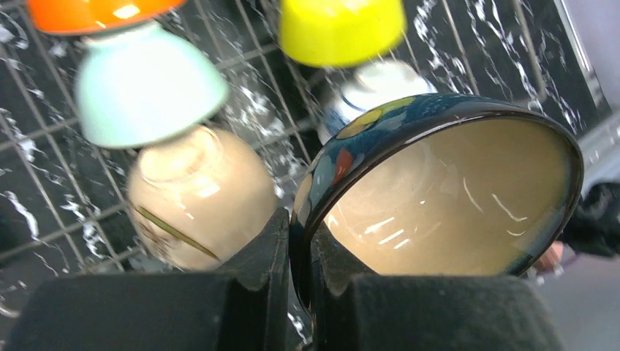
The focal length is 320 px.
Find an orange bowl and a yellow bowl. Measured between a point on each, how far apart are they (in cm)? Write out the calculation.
Orange bowl: at (65, 17), depth ≈ 21.2 cm
Yellow bowl: at (336, 32), depth ≈ 23.9 cm
Gap in the image plane ≈ 18.7 cm
Depth gap = 23.9 - 21.2 = 2.7 cm
Straight-line distance = √(gap in the image plane² + depth gap²) = √(18.7² + 2.7²) = 18.9 cm
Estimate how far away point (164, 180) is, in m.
0.21
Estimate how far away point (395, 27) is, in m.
0.25
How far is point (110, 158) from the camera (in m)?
0.32
